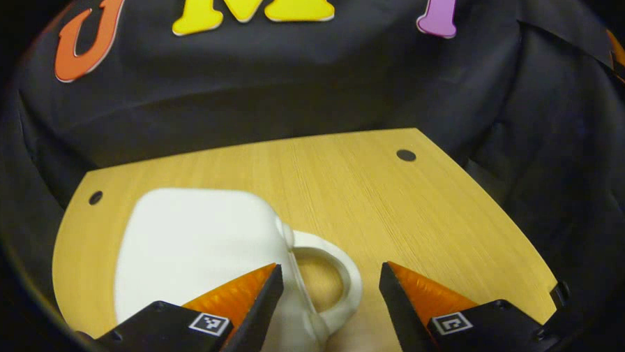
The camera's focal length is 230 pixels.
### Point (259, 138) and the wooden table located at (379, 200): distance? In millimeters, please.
330 mm

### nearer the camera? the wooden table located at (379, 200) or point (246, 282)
point (246, 282)

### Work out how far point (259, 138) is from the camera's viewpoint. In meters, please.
0.53 m

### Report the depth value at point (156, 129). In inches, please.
17 in

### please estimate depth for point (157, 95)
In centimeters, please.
37 cm

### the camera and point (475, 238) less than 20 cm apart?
no

